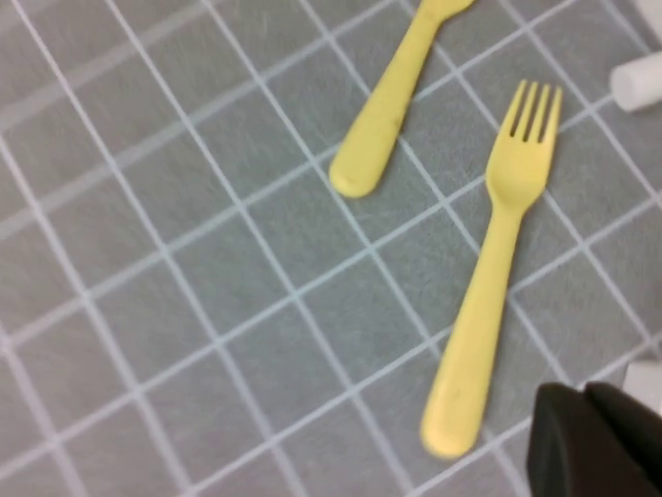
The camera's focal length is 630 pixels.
The camera's distance to the spot at pixel column 506, row 45 comes out to 303 mm.
The depth of the spot at pixel column 418, row 347 is 278 mm.
The spot at pixel column 652, row 344 is at a depth of 279 mm.
The camera's distance to the spot at pixel column 133, row 169 comes out to 291 mm.
The depth of the spot at pixel column 328, row 304 is 280 mm.
In this image, the depth of the spot at pixel column 570, row 283 is roughly 283 mm.
From the lens, the spot at pixel column 404, row 229 is about 286 mm away.
